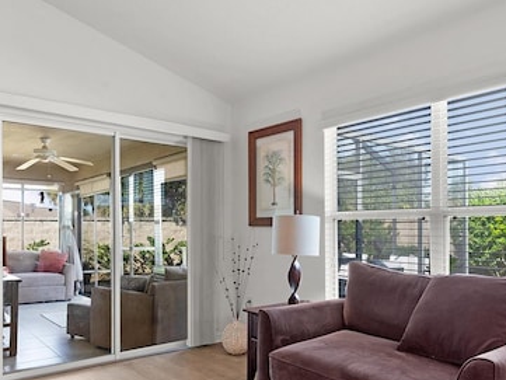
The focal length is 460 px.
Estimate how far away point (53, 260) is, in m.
3.617
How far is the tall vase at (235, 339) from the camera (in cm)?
400.0
